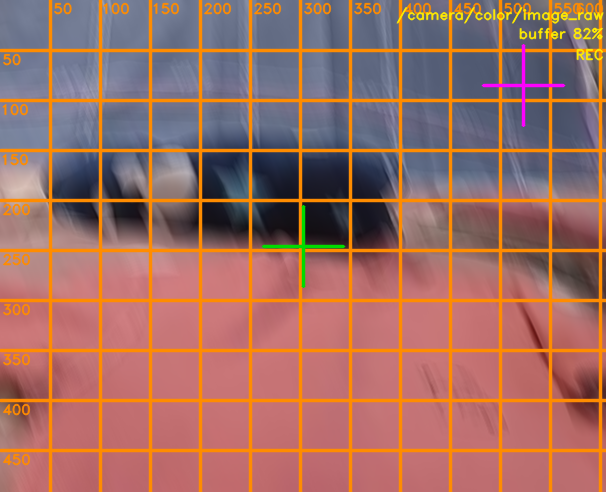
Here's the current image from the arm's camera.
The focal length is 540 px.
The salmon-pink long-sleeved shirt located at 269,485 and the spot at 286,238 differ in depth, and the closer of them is the salmon-pink long-sleeved shirt located at 269,485.
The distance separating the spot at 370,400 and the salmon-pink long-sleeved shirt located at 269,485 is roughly 0.097 metres.
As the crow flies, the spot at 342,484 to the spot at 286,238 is 0.289 metres.
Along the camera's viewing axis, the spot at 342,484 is 0.247 metres out.
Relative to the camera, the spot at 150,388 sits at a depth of 0.289 metres.
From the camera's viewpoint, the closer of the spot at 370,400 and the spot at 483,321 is the spot at 370,400.
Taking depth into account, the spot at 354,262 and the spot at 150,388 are 0.236 metres apart.
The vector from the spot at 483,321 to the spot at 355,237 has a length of 0.135 metres.
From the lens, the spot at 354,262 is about 0.474 metres away.
